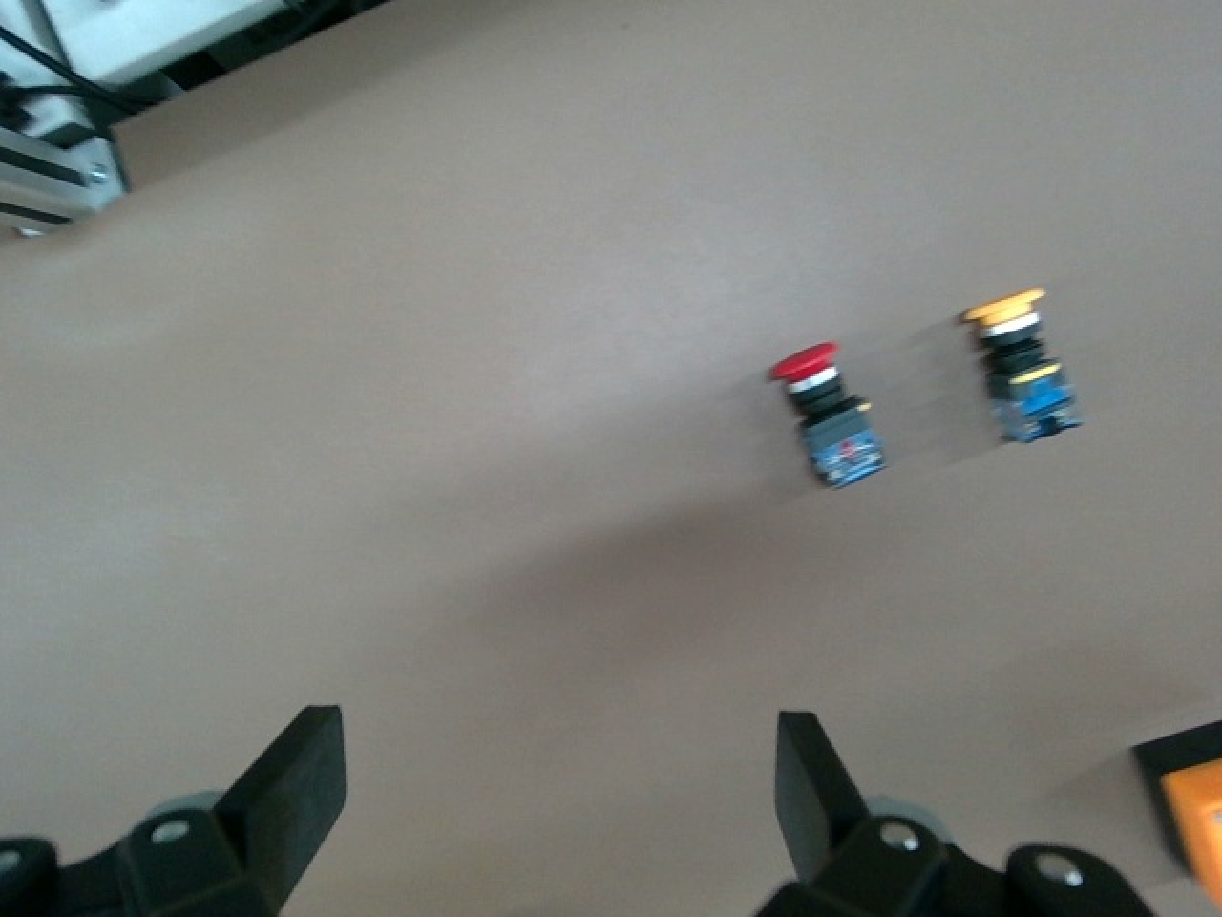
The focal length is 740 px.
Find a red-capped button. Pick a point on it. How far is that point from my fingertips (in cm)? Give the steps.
Where the fingertips would meet: at (567, 730), depth ~ 16.4 cm
Red-capped button: at (816, 358), depth ~ 40.6 cm
Ahead = object depth - fingertip depth = 40.6 - 16.4 = 24.2 cm
Right of the fingertips ~ 12.1 cm
Down from the fingertips ~ -11.6 cm
Straight-line distance = sqrt(ahead**2 + right**2 + down**2) = sqrt(24.2**2 + 12.1**2 + (-11.6)**2) = 29.4 cm
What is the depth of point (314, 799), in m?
0.135
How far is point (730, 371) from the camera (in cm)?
44.3
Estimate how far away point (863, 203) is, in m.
0.424
